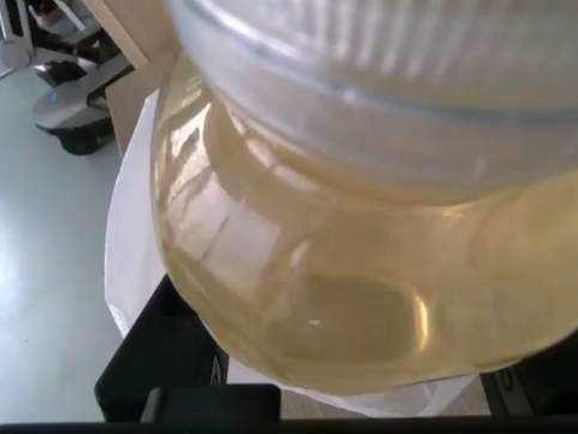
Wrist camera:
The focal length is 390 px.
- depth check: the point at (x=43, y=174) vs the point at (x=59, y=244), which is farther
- the point at (x=43, y=174)
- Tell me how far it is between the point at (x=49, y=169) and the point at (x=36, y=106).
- 28 cm
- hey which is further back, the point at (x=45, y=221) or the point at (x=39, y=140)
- the point at (x=39, y=140)
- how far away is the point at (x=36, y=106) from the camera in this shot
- 145 cm
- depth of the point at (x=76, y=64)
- 144 cm
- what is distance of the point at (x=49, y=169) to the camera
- 163 cm
